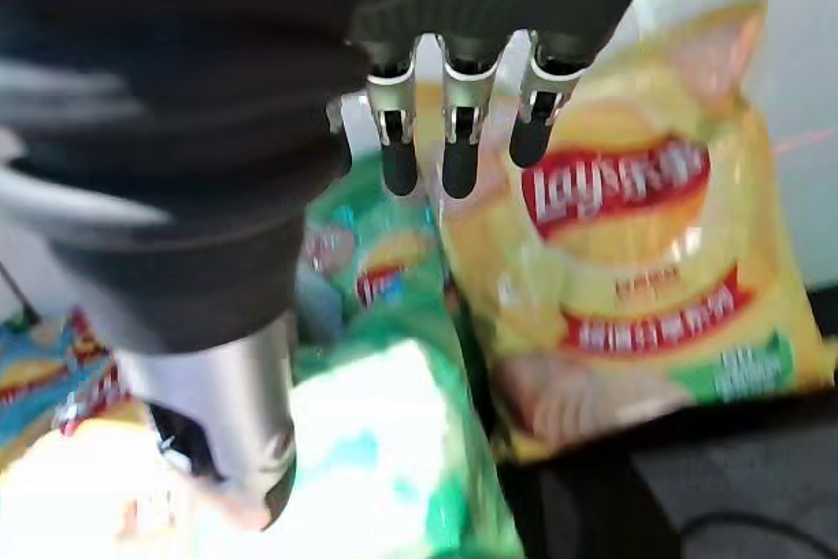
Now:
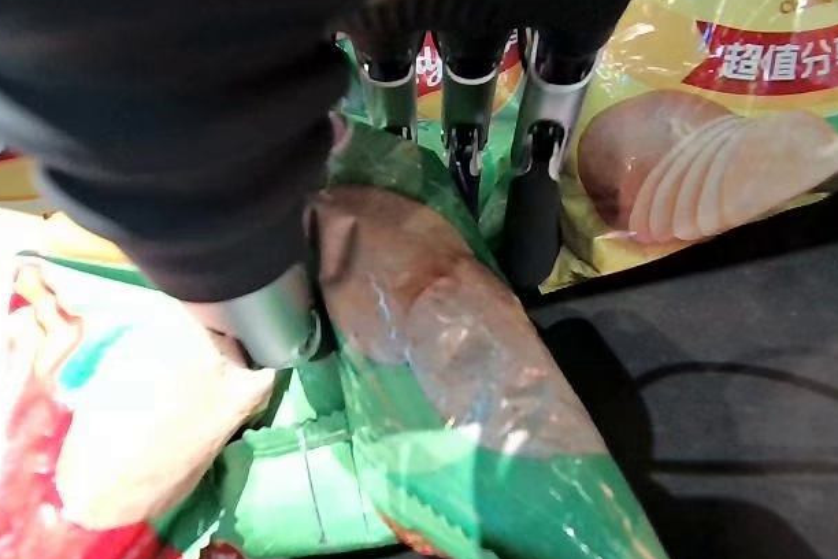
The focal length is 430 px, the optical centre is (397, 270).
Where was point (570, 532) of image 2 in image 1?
out of view
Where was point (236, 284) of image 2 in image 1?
on the gripper
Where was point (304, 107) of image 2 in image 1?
on the gripper
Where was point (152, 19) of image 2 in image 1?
on the gripper
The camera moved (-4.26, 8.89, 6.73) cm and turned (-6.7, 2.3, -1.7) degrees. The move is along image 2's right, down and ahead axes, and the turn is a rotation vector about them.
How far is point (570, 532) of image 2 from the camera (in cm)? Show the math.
Match in image 1: out of view, so can't triangulate
Depth by eye ≈ 6.9 cm
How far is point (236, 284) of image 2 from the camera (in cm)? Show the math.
Match in image 1: it moves with the camera, so can't triangulate
Depth by eye ≈ 6.6 cm
